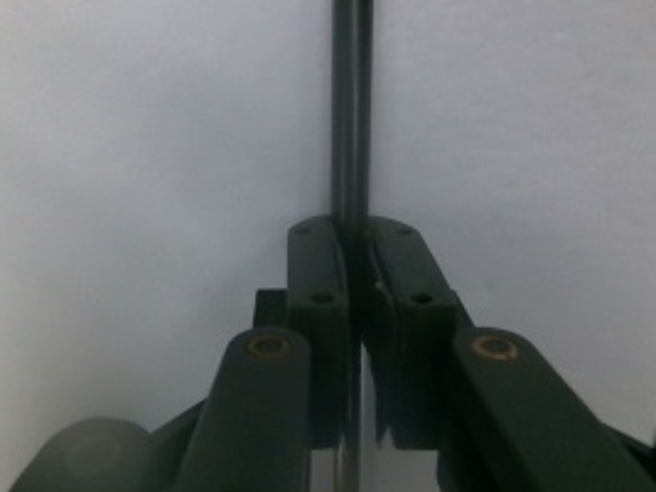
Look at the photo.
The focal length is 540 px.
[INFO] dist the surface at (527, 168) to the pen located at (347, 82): 1.6in
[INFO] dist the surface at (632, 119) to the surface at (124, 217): 4.1in
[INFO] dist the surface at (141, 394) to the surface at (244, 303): 1.3in
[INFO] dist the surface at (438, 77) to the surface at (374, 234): 1.5in
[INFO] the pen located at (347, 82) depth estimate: 3.9in
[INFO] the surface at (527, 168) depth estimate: 4.2in
